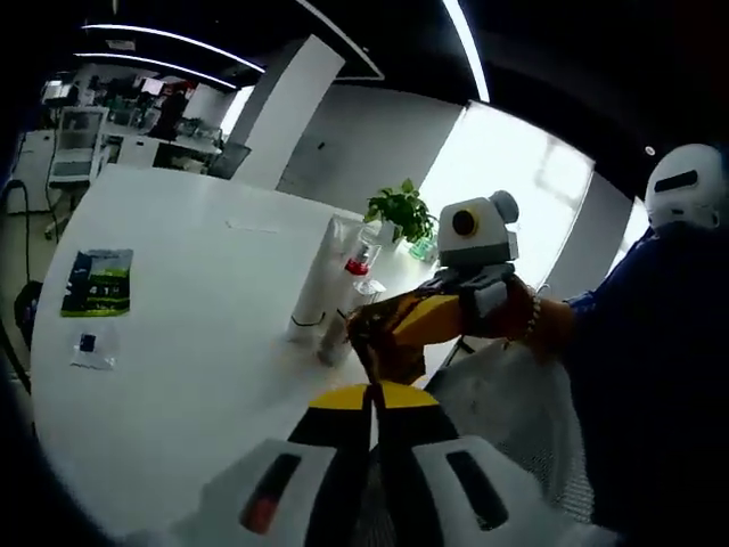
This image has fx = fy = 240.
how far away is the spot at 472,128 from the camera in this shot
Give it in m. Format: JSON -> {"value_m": 2.4}
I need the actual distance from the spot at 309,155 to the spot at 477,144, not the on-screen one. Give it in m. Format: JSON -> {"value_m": 2.6}
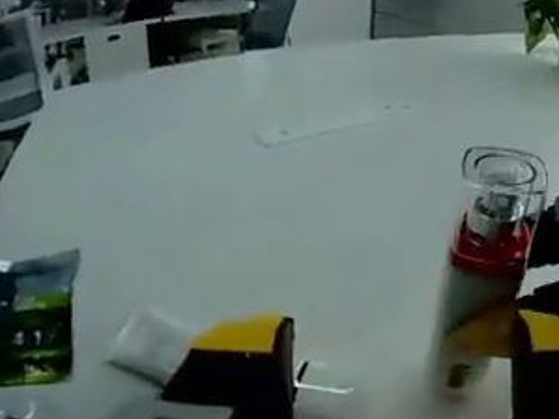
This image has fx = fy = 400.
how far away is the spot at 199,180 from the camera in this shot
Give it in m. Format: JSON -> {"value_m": 0.5}
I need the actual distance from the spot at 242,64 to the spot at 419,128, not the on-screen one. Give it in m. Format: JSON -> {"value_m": 0.6}
